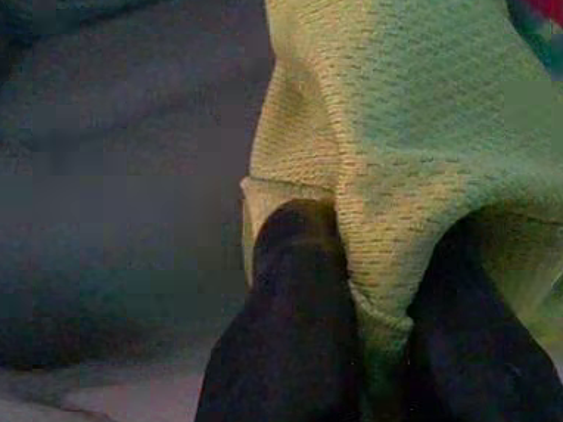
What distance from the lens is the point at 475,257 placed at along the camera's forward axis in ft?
0.24

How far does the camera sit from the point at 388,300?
6.7 centimetres

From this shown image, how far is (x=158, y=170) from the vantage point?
0.60m

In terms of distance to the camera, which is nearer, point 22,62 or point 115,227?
point 115,227

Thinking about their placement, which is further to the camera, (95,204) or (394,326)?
(95,204)

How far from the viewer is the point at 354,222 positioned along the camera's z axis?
0.227ft

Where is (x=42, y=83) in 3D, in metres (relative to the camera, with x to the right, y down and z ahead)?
(-0.326, -0.175, 0.829)

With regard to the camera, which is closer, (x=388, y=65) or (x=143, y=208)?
(x=388, y=65)

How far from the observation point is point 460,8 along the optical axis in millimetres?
75

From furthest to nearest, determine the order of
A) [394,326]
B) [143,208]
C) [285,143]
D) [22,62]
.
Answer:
[22,62] → [143,208] → [285,143] → [394,326]

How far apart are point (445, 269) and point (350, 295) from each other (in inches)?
0.47

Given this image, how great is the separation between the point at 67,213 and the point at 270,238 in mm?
578

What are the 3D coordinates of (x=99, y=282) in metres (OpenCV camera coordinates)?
(-0.181, 0.071, 0.610)

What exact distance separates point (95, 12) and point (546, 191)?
934 millimetres

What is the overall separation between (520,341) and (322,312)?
0.83 inches

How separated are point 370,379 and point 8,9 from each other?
1.00 meters

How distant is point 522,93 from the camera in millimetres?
76

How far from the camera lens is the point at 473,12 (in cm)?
7.6

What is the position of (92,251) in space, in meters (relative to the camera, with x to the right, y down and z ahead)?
(-0.187, 0.040, 0.604)

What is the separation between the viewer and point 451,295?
0.07 m

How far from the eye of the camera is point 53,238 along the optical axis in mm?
615

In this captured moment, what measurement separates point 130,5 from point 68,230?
432 millimetres

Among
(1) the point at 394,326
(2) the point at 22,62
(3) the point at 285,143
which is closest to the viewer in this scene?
(1) the point at 394,326
